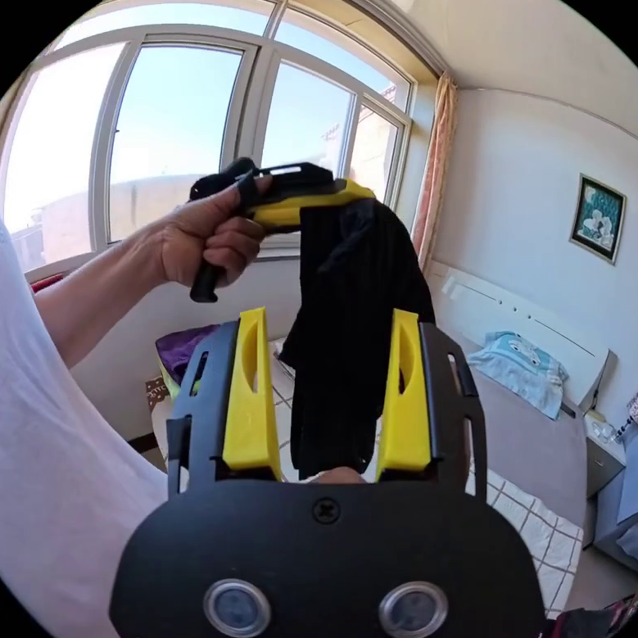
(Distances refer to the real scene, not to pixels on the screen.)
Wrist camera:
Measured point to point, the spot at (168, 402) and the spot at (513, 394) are one hundred ninety-nine centimetres apart.
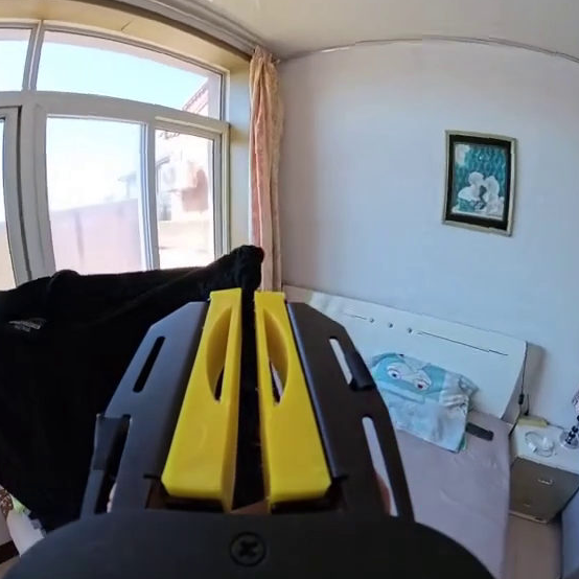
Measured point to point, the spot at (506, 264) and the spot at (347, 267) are one hundred seven centimetres apart.
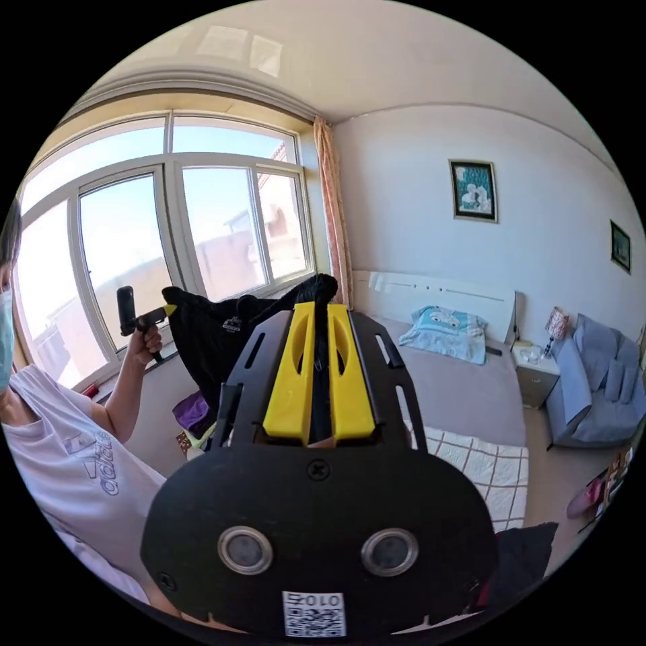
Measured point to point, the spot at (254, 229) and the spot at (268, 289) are fifty-eight centimetres apart.
